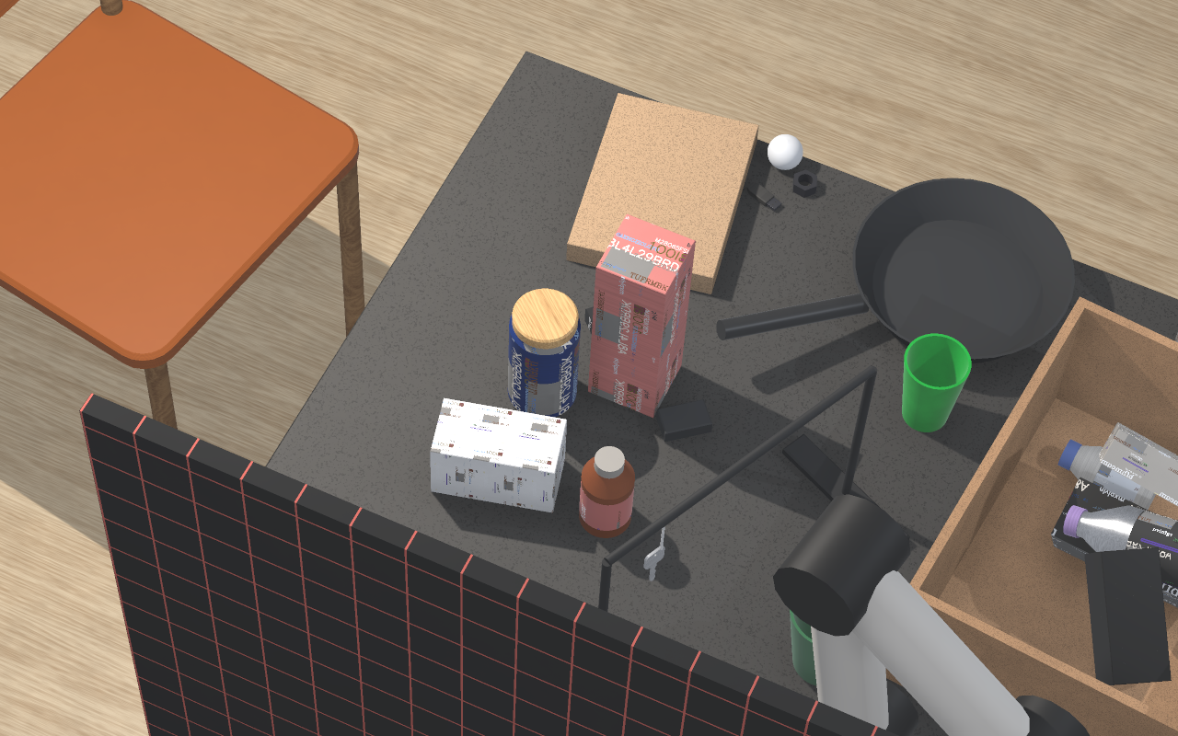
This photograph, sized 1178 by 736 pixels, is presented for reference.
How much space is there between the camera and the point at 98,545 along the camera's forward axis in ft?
12.150

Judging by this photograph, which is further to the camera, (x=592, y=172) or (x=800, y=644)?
(x=592, y=172)

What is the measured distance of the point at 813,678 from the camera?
2740 millimetres

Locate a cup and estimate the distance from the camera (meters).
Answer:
(932, 380), 2.928 meters

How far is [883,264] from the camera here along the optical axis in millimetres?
3039

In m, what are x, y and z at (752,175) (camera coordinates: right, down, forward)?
(0.182, -0.215, 3.106)

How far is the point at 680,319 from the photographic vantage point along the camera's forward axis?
2856 millimetres

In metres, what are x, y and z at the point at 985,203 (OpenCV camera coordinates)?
(0.436, -0.181, 3.063)

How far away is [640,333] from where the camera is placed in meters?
2.807

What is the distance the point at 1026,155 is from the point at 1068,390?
1254 mm

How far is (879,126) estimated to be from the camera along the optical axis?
414.8 centimetres

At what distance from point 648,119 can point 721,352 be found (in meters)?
0.303

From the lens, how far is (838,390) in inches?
104.68

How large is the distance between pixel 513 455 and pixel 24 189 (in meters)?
0.958

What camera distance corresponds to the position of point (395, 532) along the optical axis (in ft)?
7.588

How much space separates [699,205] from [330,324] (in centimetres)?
100.7

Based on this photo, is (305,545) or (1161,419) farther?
(1161,419)

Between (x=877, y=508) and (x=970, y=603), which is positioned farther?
(x=970, y=603)
